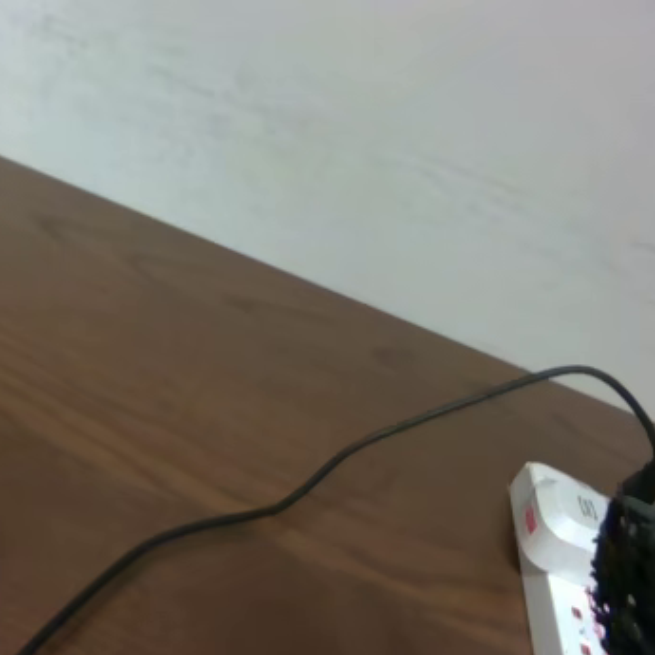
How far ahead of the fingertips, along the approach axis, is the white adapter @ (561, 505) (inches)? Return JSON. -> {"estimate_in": 7.6}
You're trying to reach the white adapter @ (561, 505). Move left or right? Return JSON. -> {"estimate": "right"}
